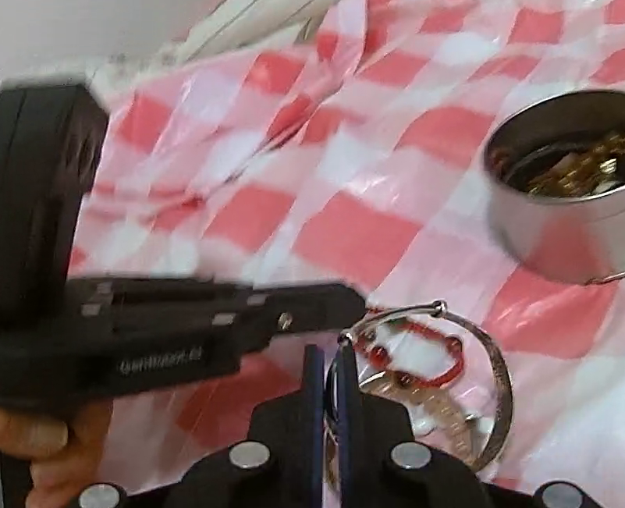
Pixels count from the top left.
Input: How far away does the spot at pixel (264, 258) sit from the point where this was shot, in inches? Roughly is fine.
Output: About 11 in.
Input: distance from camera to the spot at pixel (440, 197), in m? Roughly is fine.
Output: Around 0.27 m.
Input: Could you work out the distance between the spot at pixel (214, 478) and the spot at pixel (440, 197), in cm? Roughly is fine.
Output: They're about 23 cm apart.
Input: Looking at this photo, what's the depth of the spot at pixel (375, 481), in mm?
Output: I'd estimate 78 mm.
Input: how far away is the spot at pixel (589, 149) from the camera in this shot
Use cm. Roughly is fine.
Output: The depth is 23 cm.
